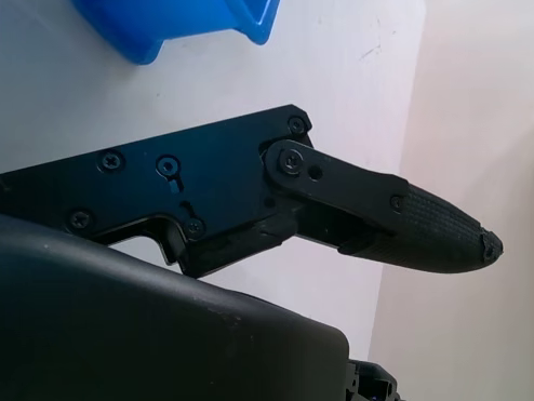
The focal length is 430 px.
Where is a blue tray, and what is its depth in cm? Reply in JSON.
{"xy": [170, 1], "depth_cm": 16.2}
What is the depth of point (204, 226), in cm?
8.1
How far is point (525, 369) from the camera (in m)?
0.62
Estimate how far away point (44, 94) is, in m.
0.17
